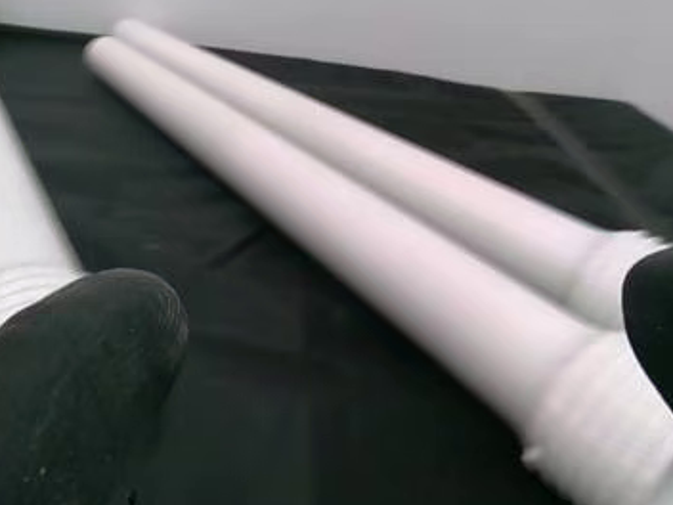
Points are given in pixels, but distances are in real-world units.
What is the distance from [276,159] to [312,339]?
0.291 ft

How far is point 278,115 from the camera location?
0.404 metres

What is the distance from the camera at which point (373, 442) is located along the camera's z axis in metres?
0.261

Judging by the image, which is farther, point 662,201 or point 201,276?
point 662,201

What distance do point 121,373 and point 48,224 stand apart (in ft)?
0.675

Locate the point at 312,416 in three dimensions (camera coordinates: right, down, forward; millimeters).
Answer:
(-8, 56, 267)

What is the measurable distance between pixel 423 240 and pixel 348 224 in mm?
32

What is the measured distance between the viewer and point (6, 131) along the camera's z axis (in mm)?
335

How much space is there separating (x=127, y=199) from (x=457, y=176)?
6.38 inches

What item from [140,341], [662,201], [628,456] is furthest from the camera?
[662,201]

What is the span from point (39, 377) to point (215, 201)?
1.085 feet

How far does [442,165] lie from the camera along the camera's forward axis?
0.344 m

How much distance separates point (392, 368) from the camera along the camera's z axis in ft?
0.986

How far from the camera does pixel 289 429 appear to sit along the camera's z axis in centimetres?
25.9

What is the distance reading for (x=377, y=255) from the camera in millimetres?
284

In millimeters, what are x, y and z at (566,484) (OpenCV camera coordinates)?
(65, 65, 218)

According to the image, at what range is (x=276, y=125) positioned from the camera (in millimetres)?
401

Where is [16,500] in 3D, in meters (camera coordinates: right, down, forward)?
(-0.025, 0.019, 0.061)

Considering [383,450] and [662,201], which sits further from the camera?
[662,201]

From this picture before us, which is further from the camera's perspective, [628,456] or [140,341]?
[628,456]

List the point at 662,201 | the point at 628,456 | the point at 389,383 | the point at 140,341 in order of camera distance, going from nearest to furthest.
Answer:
the point at 140,341 < the point at 628,456 < the point at 389,383 < the point at 662,201

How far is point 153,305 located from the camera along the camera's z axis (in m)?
0.094

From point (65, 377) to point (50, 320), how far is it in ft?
0.036
